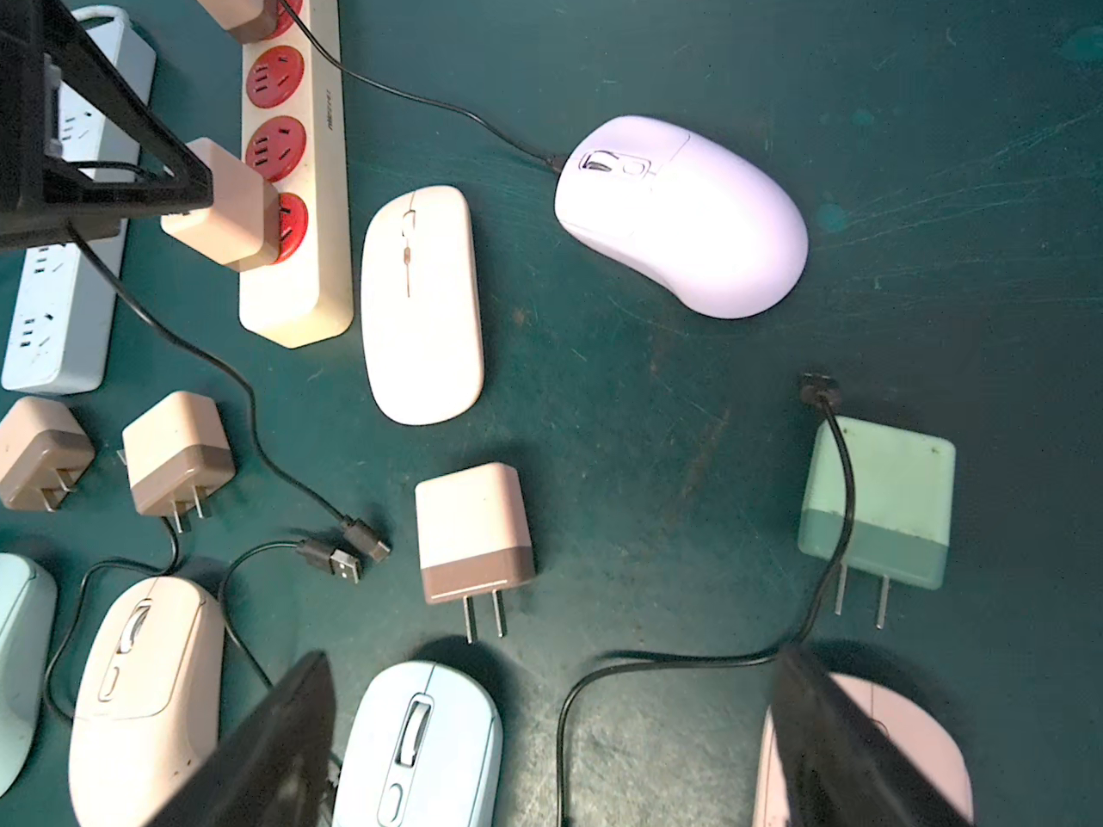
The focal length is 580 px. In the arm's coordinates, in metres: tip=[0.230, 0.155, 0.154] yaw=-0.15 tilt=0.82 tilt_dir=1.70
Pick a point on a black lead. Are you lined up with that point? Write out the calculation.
Black lead: at (429, 98)
Where the gripper would land if lowered vertically: (644, 628)
Error right in the image ≈ -0.107 m
Error up in the image ≈ 0.260 m
Image right, in the arm's axes = (cos(yaw), sin(yaw)) = (cos(-0.15), sin(-0.15)) = (0.989, -0.149)
Image up, in the arm's axes = (-sin(yaw), cos(yaw)) = (0.149, 0.989)
Move = error right · image right + error up · image up = -0.107 · (0.989, -0.149) + 0.260 · (0.149, 0.989) = (-0.067, 0.273) m
New position = tip + move = (0.230, 0.155) + (-0.067, 0.273) = (0.163, 0.428) m
Length of the move = √((-0.067)² + 0.273²) = 0.281 m
Lined up (within 0.02 m)? 0.281 ≥ 0.02, so no
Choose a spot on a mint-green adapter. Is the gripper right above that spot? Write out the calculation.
Mint-green adapter: at (875, 505)
Where the gripper would land if lowered vertically: (644, 628)
Error right in the image ≈ 0.082 m
Error up in the image ≈ 0.040 m
Image right, in the arm's axes = (cos(yaw), sin(yaw)) = (cos(-0.15), sin(-0.15)) = (0.989, -0.149)
Image up, in the arm's axes = (-sin(yaw), cos(yaw)) = (0.149, 0.989)
Move = error right · image right + error up · image up = 0.082 · (0.989, -0.149) + 0.040 · (0.149, 0.989) = (0.087, 0.027) m
New position = tip + move = (0.230, 0.155) + (0.087, 0.027) = (0.317, 0.182) m
Length of the move = √(0.087² + 0.027²) = 0.091 m
Lined up (within 0.02 m)? 0.091 ≥ 0.02, so no
